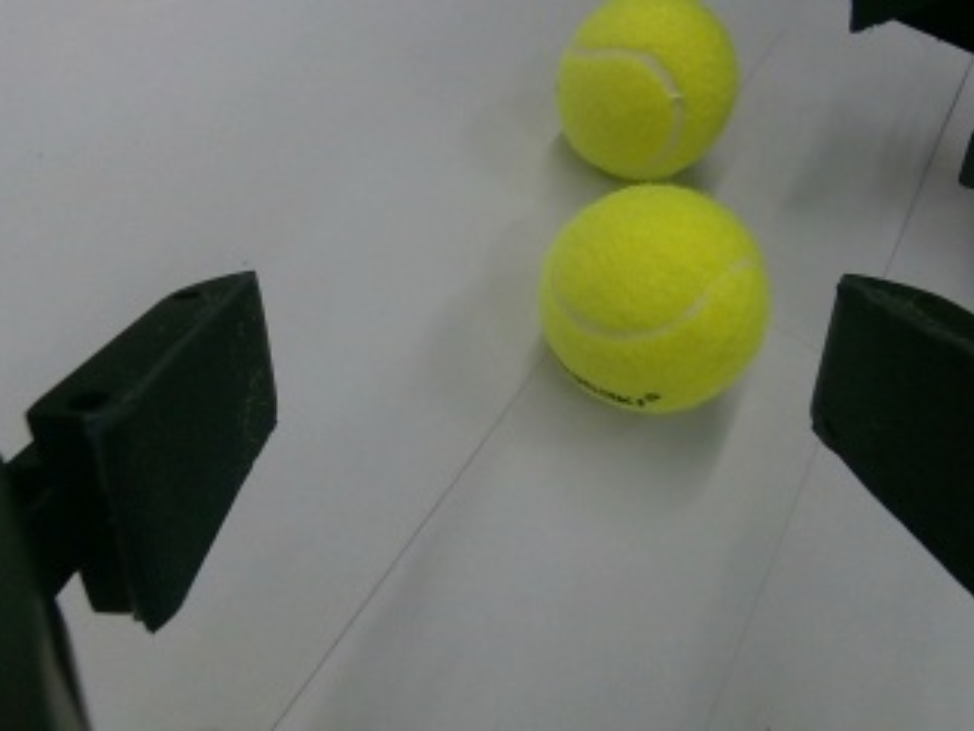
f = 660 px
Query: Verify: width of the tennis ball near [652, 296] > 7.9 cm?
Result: No
